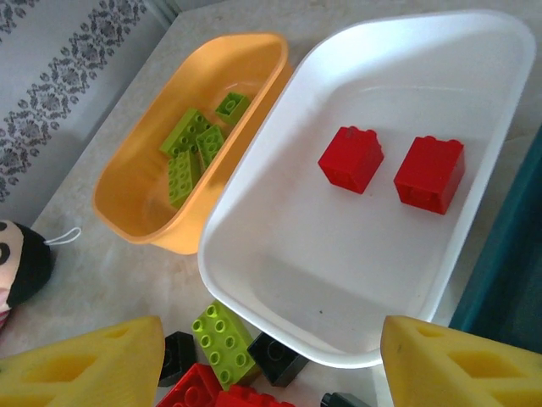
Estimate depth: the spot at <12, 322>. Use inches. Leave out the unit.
17.1

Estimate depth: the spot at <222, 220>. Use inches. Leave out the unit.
10.0

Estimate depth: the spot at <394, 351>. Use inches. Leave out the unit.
3.4

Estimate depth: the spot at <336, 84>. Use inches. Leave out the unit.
12.0

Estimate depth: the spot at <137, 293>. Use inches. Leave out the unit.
13.6

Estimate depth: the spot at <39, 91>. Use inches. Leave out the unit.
22.5

